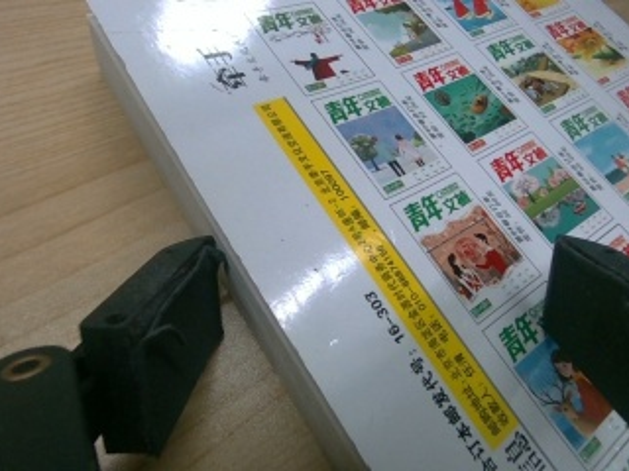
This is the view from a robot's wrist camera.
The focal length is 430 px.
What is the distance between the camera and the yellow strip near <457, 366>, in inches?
About 3.5 inches
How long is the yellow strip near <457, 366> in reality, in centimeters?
About 9.4 centimeters
